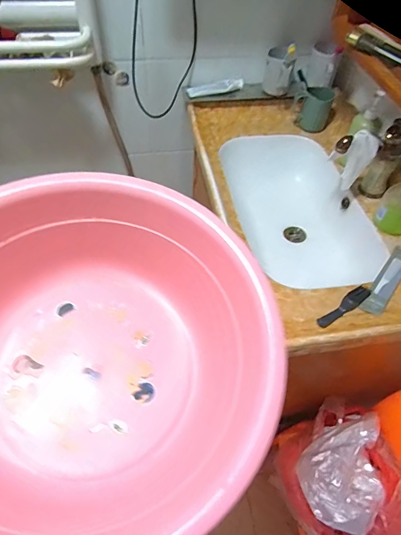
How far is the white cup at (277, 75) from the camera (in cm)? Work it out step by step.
Edge pixels: (284, 46), (273, 97)
Real size ≈ 15.3 cm
Size in pixels = √((284 - 273)² + (97 - 46)²) = 52 px
Focal length ≈ 370 px
Distance from the camera = focal length × real size / size in pixels = 370 × 15.3 / 52 = 108.9 cm
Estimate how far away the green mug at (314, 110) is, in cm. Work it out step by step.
Edge pixels: (314, 87), (314, 133)
Real size ≈ 14.0 cm
Size in pixels = 133 - 87 = 46 px
Distance from the camera = focal length × real size / size in pixels = 370 × 14.0 / 46 = 112.6 cm
